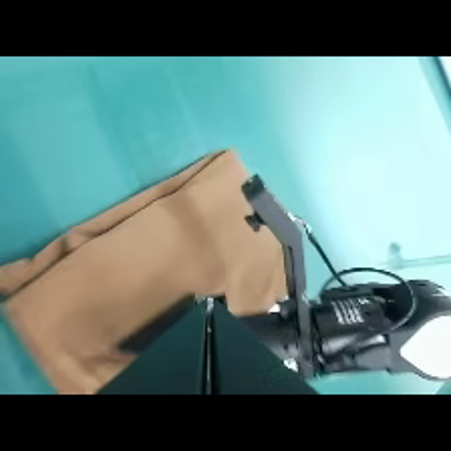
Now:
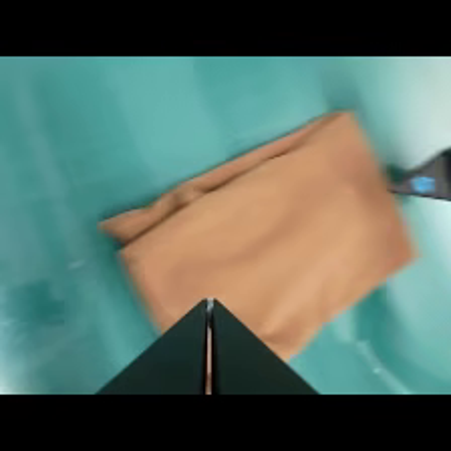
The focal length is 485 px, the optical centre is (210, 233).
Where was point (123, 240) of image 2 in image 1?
[3, 295]
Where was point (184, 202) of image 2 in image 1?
[70, 249]
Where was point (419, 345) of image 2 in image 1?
hidden
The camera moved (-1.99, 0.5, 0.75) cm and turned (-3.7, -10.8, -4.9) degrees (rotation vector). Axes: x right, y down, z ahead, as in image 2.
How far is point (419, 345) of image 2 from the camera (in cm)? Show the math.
Match in image 1: hidden, so can't triangulate
Estimated depth ≈ 57.6 cm
